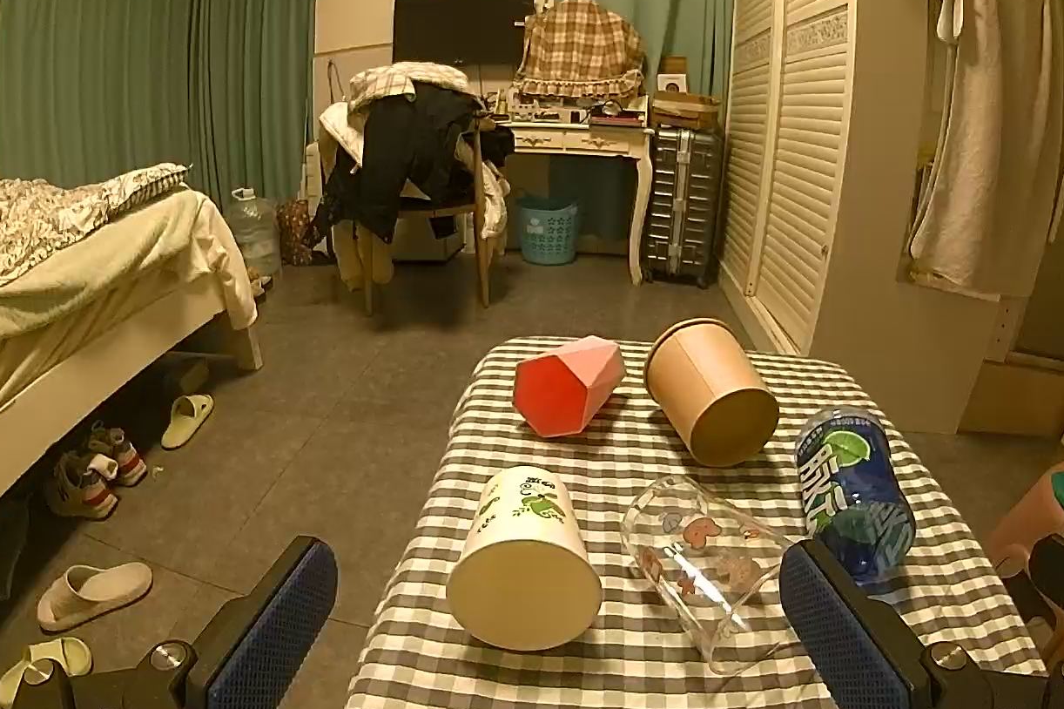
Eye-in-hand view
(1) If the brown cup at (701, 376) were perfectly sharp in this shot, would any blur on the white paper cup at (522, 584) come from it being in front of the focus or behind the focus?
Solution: in front of the focus
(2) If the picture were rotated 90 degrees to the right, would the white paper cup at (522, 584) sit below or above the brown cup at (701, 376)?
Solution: above
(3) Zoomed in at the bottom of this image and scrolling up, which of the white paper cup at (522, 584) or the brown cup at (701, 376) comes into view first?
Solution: the white paper cup
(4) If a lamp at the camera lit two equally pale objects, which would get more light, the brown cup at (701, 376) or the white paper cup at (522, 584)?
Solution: the white paper cup
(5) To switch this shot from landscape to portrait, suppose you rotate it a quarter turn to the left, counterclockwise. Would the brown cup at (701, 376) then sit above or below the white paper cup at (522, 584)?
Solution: above
